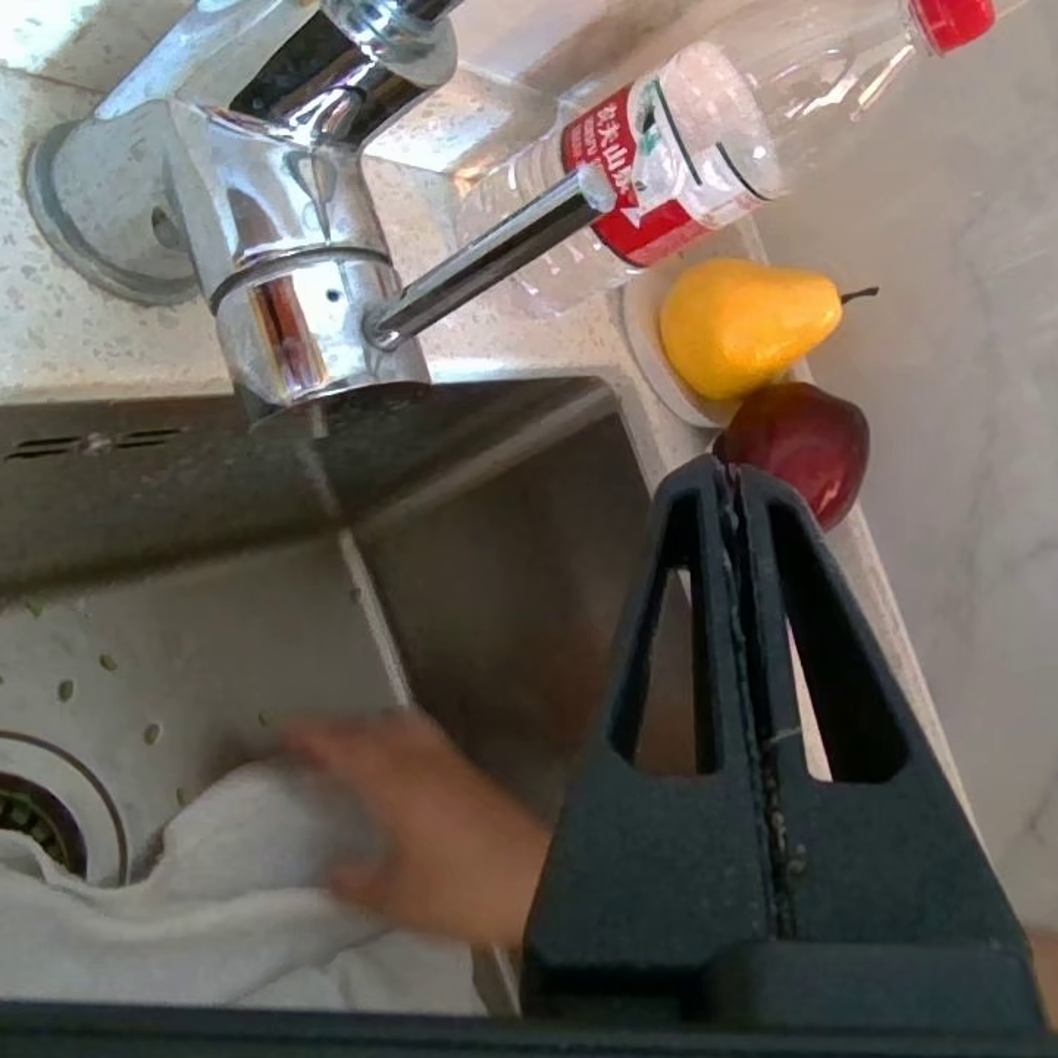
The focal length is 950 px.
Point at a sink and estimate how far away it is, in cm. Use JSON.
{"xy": [63, 617], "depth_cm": 42.4}
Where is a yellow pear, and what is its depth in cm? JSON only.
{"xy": [745, 324], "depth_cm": 45.5}
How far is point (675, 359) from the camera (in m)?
0.47
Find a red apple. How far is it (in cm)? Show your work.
Location: (797, 443)
Edges: (743, 402), (861, 482)
Size in pixels = √((861 − 743)² + (482 − 402)²) = 143 px
True size ≈ 7.0 cm
Distance = focal length × true size / size in pixels = 950 × 7.0 / 143 = 46.5 cm
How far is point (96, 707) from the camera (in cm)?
42.7
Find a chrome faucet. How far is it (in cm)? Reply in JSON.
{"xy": [282, 250], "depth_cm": 20.7}
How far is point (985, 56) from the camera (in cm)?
46.3
